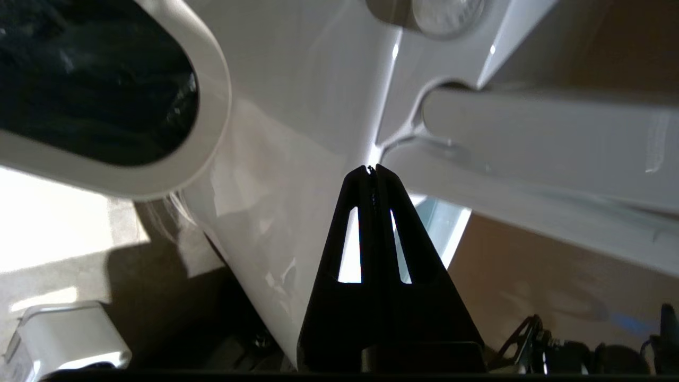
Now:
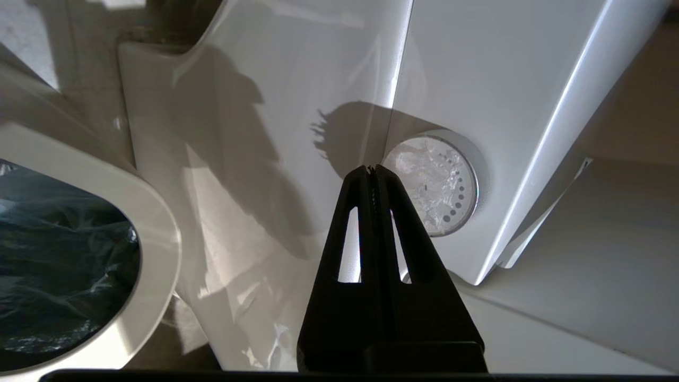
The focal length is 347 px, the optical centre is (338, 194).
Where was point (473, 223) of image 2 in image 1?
[474, 41]
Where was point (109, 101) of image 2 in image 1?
hidden
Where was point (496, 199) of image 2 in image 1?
[492, 18]
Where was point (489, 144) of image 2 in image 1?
out of view
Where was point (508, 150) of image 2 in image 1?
out of view
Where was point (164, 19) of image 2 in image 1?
out of view
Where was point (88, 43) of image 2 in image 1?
out of view
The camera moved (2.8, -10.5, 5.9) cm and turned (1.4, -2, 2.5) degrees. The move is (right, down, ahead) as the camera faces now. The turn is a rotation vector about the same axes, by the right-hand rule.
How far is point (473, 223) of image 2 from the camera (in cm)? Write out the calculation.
Match in image 1: (474, 41)
Lens distortion: small
Without the rotation = (474, 41) rotated by (-1.4, 2, -2.5) degrees = (480, 43)
Shift in y = 43 - 223 = -180 px
Pixels from centre = 43 - 194 = -151 px
Depth = (focal length * move down - pixels from centre * move ahead) / shift = (347 * (-10.5) - (-151) * 5.9) / (-180) = (-3643.5 - (-890.9)) / (-180) = -2752.6 / (-180) = 15.3 cm
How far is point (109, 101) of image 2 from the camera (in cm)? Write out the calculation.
Match in image 1: hidden, so can't triangulate
Estimated depth ~ 49.4 cm
